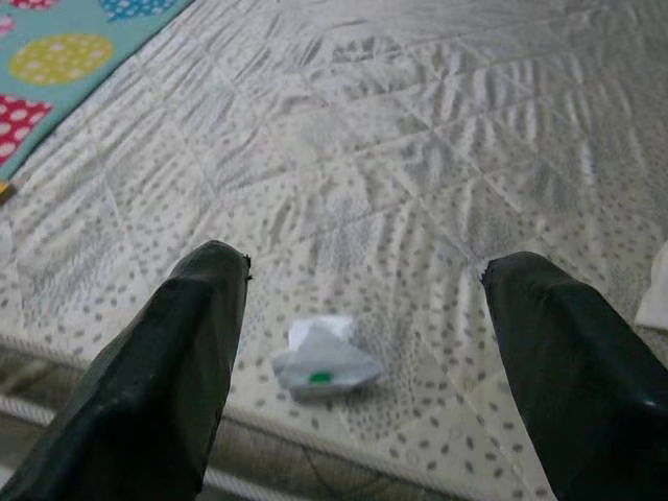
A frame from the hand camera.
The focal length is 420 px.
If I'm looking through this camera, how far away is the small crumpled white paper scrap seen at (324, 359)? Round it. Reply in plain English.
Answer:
The scene depth at the small crumpled white paper scrap seen at (324, 359) is 33 centimetres.
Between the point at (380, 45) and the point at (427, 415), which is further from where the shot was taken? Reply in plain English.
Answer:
In this photo, of the point at (427, 415) and the point at (380, 45), the more distant one is the point at (380, 45).
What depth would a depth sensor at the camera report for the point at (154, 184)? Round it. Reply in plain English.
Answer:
The image puts the point at (154, 184) at a depth of 48 centimetres.
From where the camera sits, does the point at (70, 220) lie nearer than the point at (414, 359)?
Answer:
nope
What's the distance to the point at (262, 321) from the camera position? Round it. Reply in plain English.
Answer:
The camera sees the point at (262, 321) at a depth of 39 centimetres.
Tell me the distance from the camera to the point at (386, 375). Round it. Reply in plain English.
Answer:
The camera sees the point at (386, 375) at a depth of 36 centimetres.
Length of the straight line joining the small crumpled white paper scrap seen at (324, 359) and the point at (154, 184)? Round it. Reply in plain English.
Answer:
As the crow flies, the small crumpled white paper scrap seen at (324, 359) to the point at (154, 184) is 29 centimetres.
